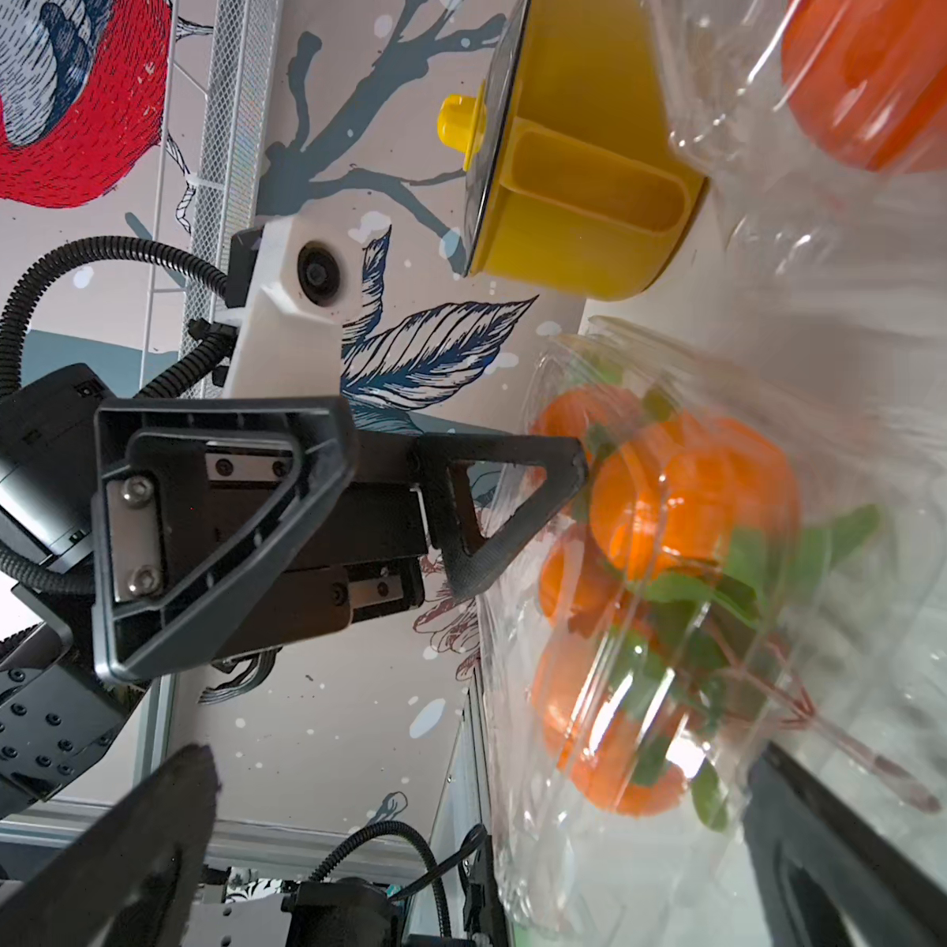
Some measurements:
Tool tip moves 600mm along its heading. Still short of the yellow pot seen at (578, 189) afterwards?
Nope
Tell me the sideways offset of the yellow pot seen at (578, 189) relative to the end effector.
4.8cm right to line up with the yellow pot seen at (578, 189).
